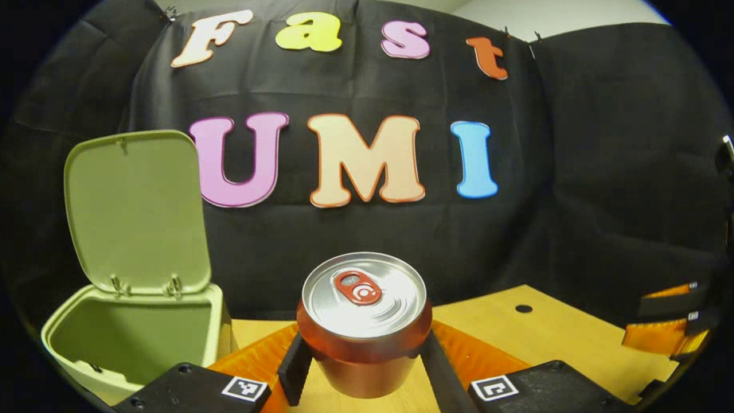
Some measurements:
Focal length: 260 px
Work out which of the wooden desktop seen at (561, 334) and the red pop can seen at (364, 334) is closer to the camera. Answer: the red pop can
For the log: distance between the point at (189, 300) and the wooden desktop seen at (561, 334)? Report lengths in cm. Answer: 72 cm
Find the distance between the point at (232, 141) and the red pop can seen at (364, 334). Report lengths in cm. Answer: 72 cm
